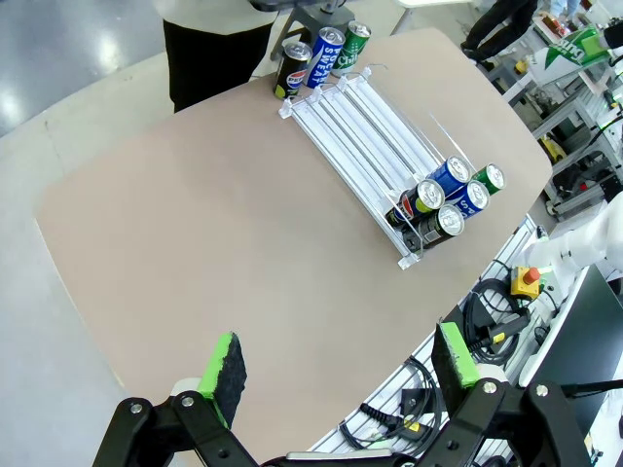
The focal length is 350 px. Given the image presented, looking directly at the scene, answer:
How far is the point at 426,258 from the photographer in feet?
2.120

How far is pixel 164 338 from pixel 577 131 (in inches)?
115.74

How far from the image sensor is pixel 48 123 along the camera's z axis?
1.344 meters

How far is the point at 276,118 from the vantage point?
64.4 cm

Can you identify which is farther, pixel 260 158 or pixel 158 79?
pixel 158 79

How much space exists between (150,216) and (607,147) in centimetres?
237.3

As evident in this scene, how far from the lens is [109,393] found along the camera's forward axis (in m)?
1.089

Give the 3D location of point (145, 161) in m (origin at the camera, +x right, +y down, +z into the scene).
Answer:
(-0.280, -0.130, 0.543)

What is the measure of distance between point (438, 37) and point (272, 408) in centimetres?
108.9

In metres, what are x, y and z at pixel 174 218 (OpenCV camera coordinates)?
(-0.216, -0.031, 0.531)

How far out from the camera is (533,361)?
768 millimetres

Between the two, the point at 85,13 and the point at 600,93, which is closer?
the point at 600,93

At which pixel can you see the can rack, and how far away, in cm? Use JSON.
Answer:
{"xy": [376, 131], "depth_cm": 69.7}

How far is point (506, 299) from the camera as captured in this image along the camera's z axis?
0.860m

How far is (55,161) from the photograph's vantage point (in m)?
1.305

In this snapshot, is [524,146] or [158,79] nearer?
[524,146]

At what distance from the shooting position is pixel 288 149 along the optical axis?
629 mm

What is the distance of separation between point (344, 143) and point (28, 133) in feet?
5.358
